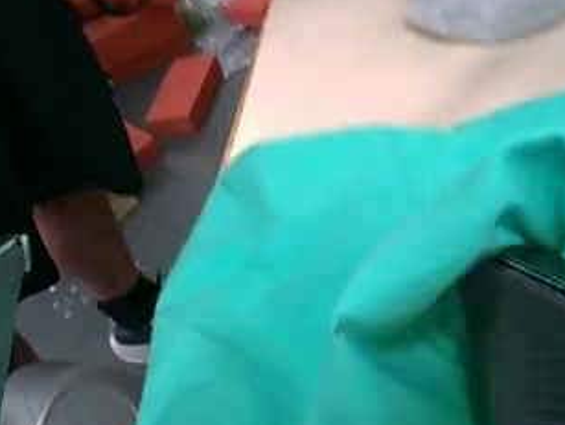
**Question:** depth of the surface at column 507, row 291
A rough figure will do.
**Answer:** 9 centimeters.

**Question:** For my depth test, please say which of the surface at column 479, row 321 and the surface at column 507, row 28 is the farther object.
**Answer:** The surface at column 507, row 28.

**Question:** the depth at the surface at column 488, row 422? A rough figure will do.
**Answer:** 10 centimeters.

**Question:** Taking depth into account, what's the distance between the surface at column 74, row 190 and the surface at column 494, row 304? A rough figure will do.
**Answer:** 78 centimeters.

**Question:** Of the surface at column 74, row 190 and the surface at column 494, row 304, which sits deeper in the scene?
**Answer:** The surface at column 74, row 190.

**Question:** The surface at column 392, row 396: less than 19 centimeters from camera? Reply YES or NO.
**Answer:** YES.

